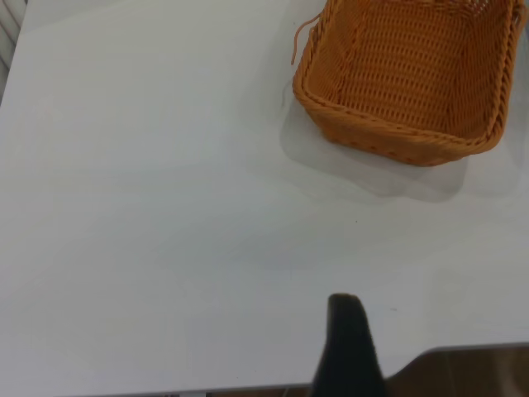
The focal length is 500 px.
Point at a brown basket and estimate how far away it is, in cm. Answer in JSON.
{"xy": [404, 82], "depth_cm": 60.1}
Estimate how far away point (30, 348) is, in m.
0.469
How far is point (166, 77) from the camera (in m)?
0.620
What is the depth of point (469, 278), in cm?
49.8
